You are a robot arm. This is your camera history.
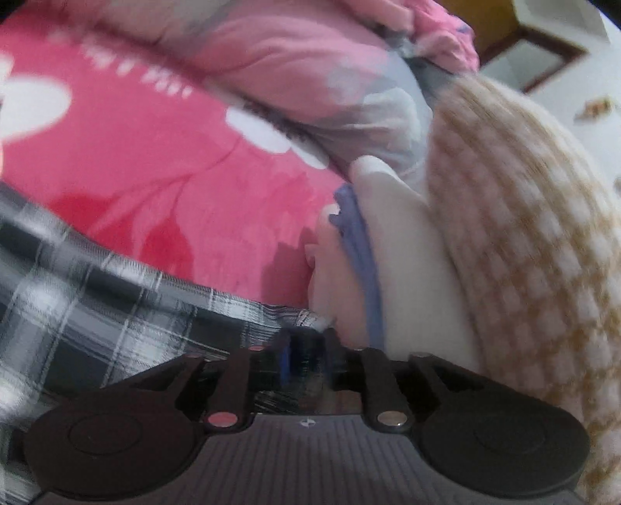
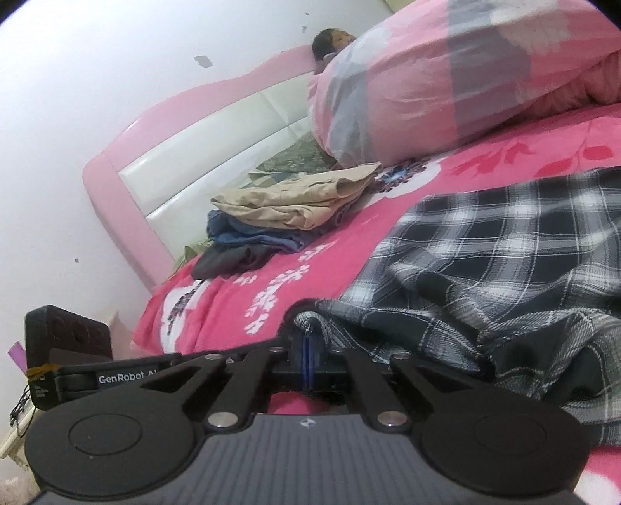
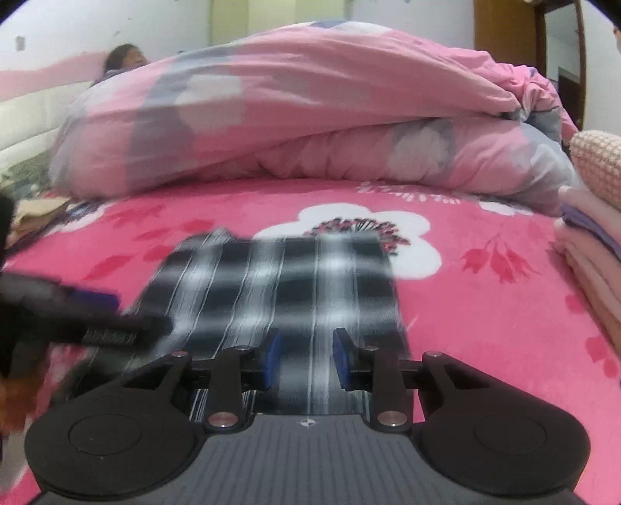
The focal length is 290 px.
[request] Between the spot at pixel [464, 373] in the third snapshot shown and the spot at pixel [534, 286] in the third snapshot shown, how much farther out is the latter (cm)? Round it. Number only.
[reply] 21
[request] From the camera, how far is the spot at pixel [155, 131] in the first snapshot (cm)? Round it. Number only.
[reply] 18
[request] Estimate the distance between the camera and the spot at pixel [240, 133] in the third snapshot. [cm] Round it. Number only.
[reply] 47
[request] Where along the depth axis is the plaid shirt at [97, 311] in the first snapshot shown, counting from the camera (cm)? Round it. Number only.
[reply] 11
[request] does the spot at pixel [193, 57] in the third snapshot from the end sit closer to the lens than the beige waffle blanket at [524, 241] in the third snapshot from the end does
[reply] Nope
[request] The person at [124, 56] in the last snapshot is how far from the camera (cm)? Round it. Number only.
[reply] 86
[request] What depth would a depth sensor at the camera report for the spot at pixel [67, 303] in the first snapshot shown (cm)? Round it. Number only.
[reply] 10
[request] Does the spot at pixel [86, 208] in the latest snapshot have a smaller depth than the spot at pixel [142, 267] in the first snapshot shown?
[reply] Nope
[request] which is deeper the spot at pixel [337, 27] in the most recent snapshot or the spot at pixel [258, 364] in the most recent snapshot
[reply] spot at pixel [337, 27] in the most recent snapshot
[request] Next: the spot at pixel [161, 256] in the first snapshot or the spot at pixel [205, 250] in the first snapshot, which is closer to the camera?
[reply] spot at pixel [161, 256] in the first snapshot
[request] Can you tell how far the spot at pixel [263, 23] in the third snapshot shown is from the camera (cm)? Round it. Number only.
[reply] 152
